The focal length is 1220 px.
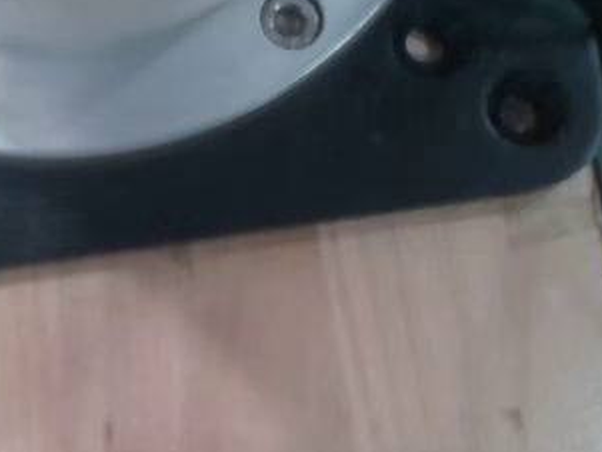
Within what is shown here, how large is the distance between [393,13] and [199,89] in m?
0.030

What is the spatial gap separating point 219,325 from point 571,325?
0.051 m

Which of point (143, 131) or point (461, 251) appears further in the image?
point (461, 251)

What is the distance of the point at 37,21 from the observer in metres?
0.123

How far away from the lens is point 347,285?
0.179 meters

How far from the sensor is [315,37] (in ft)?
0.539

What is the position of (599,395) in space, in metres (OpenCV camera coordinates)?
(0.043, 0.024, 0.180)

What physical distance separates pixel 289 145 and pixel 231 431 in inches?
1.66

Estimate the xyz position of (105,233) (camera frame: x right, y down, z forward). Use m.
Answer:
(-0.026, 0.001, 0.160)

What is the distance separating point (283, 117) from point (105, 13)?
0.152 feet

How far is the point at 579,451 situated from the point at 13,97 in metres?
0.094

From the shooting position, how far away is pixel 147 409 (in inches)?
6.81

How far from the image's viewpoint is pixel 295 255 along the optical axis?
17.9cm

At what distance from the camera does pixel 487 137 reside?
0.180 meters

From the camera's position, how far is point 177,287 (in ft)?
0.578

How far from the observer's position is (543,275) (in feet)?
0.597

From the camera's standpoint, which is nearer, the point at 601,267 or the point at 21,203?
the point at 21,203

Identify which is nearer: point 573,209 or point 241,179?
point 241,179

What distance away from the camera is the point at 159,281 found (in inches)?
6.92

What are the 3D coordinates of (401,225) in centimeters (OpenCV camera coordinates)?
(1.5, 0.0, 18.1)

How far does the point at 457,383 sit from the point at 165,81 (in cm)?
6.3
